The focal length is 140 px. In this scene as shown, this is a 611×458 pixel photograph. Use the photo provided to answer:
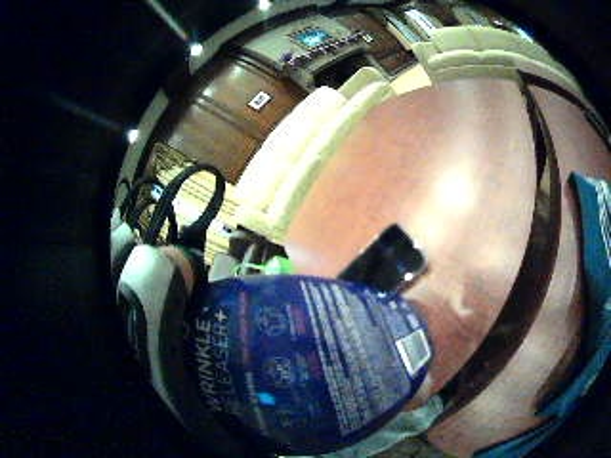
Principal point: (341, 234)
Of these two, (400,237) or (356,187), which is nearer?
(400,237)

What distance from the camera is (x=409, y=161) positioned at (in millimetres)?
248

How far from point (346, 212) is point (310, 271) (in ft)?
0.560

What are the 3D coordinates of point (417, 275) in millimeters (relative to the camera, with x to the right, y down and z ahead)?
(93, 51, 161)

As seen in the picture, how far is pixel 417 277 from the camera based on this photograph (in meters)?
0.164

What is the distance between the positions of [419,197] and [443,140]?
0.449 ft

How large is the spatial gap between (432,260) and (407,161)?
0.202 meters

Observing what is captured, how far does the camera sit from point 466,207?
0.470 ft

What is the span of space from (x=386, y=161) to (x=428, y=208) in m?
0.176

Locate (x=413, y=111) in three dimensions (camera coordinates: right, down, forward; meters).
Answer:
(0.205, -0.351, 0.298)

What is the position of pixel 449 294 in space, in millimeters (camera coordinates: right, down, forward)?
(118, 67, 126)

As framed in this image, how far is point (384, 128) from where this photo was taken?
1.218 feet

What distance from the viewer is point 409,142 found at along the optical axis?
0.879ft

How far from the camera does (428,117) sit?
0.246 metres

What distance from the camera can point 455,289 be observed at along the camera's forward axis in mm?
124

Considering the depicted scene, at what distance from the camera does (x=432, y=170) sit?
20.1 cm

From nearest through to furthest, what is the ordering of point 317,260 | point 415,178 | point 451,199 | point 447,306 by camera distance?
point 447,306 → point 451,199 → point 415,178 → point 317,260

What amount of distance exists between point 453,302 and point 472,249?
0.063 metres

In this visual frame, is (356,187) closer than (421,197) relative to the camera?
No

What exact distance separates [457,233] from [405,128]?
1.015 feet

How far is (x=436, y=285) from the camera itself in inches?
5.60

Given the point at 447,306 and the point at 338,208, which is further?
the point at 338,208

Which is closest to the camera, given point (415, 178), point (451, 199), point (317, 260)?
point (451, 199)
